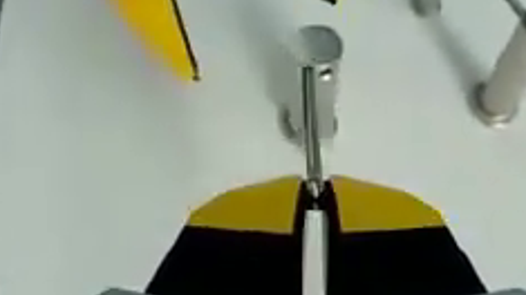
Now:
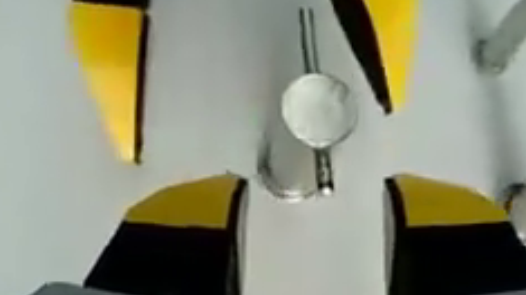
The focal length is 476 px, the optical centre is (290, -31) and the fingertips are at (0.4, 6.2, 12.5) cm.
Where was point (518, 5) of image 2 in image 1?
out of view
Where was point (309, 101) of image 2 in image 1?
[305, 39]
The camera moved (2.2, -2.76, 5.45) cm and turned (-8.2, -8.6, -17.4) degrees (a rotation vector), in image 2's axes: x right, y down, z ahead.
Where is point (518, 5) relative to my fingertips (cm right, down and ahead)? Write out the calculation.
In image 1: out of view, so can't triangulate
Depth ≈ 17.8 cm
Right of the camera ≈ 9.3 cm
Down from the camera ≈ 1.5 cm
From the fingertips = (right, down, depth) - fingertips = (9.3, 1.5, 17.8) - (0.4, 6.2, 12.5) = (8.9, -4.7, 5.3) cm
Would the fingertips close on that exact spot? no
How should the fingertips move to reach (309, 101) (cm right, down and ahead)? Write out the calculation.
In image 1: (305, 39)
Lens distortion: small
Corrected for the turn = (305, 39) rotated by (8.2, 8.6, 17.4) degrees = (364, -16)
Shift in y = -16 - 101 = -117 px
Pixels from centre = -16 - (-31) = 15 px
Depth = (focal length * move down - pixels from centre * move ahead) / shift = (476 * (-2.76) - 15 * 5.45) / (-117) = (-1313.76 - 81.75) / (-117) = -1395.51 / (-117) = 11.9 cm
Right of the camera = (x - centre x) * depth / focal length = (309 - 290) * 11.9 / 476 = 0.5 cm
Down from the camera = (y - centre y) * depth / focal length = (101 - (-31)) * 11.9 / 476 = 3.3 cm
From the fingertips = (right, down, depth) - fingertips = (0.5, 3.3, 11.9) - (0.4, 6.2, 12.5) = (0.1, -2.9, -0.6) cm
Would the fingertips close on that exact spot? no
